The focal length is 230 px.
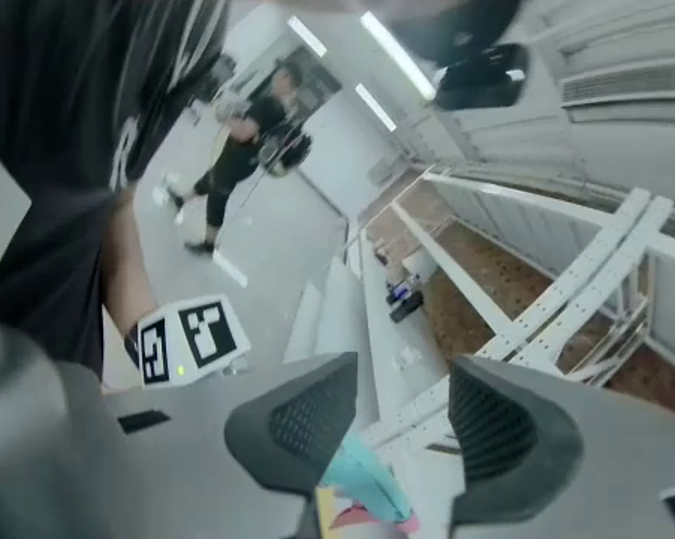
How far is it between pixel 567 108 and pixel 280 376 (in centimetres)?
170.1

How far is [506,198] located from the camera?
0.855 m

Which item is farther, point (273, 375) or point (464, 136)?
point (464, 136)

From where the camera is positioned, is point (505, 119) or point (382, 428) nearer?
point (382, 428)

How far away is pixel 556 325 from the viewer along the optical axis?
0.353 metres

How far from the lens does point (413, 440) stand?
1.694 feet

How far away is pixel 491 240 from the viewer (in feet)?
4.914

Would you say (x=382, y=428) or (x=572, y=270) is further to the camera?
(x=382, y=428)

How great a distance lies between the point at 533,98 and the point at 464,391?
2.235 metres

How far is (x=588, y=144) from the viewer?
0.687 meters

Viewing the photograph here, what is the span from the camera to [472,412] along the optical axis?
0.078 metres

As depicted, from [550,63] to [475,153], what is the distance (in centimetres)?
229.2

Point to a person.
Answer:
(265, 136)

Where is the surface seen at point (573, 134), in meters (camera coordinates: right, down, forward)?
(1.399, -0.828, 0.746)

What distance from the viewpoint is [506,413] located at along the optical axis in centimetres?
5.6

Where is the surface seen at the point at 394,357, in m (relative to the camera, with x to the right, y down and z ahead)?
(0.219, 0.363, 0.884)

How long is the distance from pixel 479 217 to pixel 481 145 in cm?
171.5

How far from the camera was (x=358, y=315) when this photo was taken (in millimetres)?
1950
